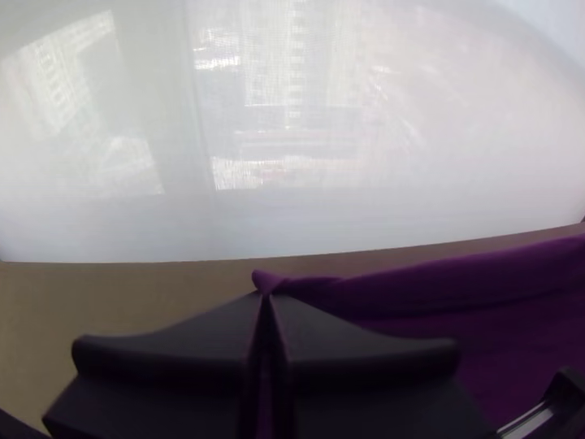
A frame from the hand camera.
I'd like to know which is nearer the camera: the point at <218, 172> or the point at <365, 10>. Reply in plain English.
Answer:
Between the point at <218, 172> and the point at <365, 10>, the one that comes first in depth is the point at <365, 10>.
Estimate how far from the lens the point at <96, 313> is. Report lengths in centimeters. Roughly is fine. Reply in plain English.
Answer:
The point at <96, 313> has a depth from the camera of 12 cm.
What is the distance between the point at <445, 188> and the point at <354, 319>, measured point to point? Report lengths in centimeters. Roughly is fine. Reply in plain English.
Answer:
distance from the point at <445, 188> to the point at <354, 319> is roughly 44 cm
Estimate the real-world distance between the point at <96, 313> and the point at <107, 94>. Report lengths in centimeters. Roughly is fine. Reply in plain English.
Answer:
The distance of the point at <96, 313> from the point at <107, 94> is about 29 cm.
i need the depth for the point at <354, 319>
Report lengths in centimeters. Roughly is fine. Reply in plain English.
Answer:
From where the picture was taken, the point at <354, 319> is about 13 cm away.
Find the distance between the point at <156, 211> and the camera. Report lengths in centimeters. Roughly is fine. Reply in plain English.
Answer:
The picture puts the point at <156, 211> at a depth of 42 cm.
